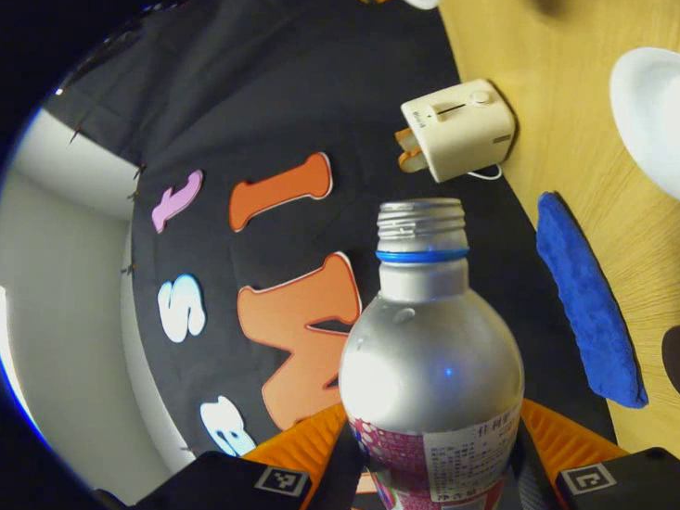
How far is it from the surface at (532, 482) over to the bottle at (430, 374)? Reply in plain English.
Answer: Straight-line distance, the surface at (532, 482) to the bottle at (430, 374): 5.8 centimetres.
Which is at less depth: the surface at (635, 388) or the bottle at (430, 374)? Reply in plain English.
Answer: Between the surface at (635, 388) and the bottle at (430, 374), the one more in the foreground is the bottle at (430, 374).
I'd like the distance from the camera to the surface at (449, 155). Reply in plain English.
Answer: The surface at (449, 155) has a depth from the camera of 40.7 centimetres.
depth of the surface at (532, 482)
Reply in plain English.
Answer: Relative to the camera, the surface at (532, 482) sits at a depth of 5.2 centimetres.
Let me know whether the surface at (646, 335) is farther from the camera than 10 centimetres. Answer yes or no.
Answer: Yes.
